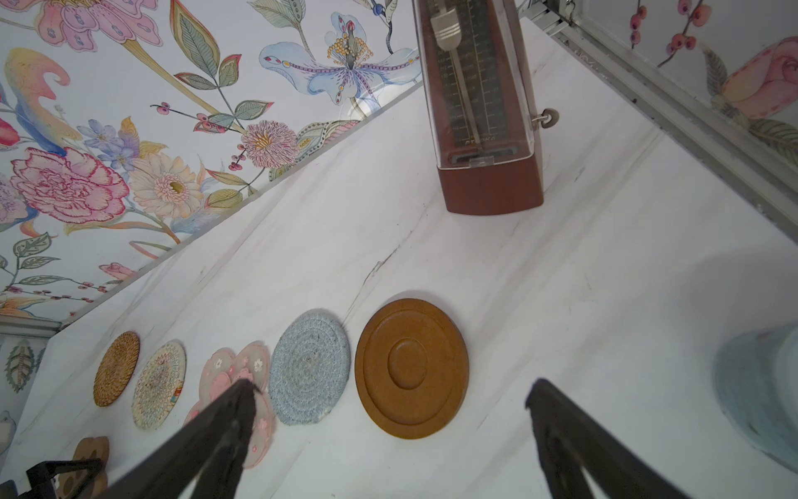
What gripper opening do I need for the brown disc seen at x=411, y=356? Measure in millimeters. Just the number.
107
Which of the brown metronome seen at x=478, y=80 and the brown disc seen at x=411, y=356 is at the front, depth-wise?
brown metronome
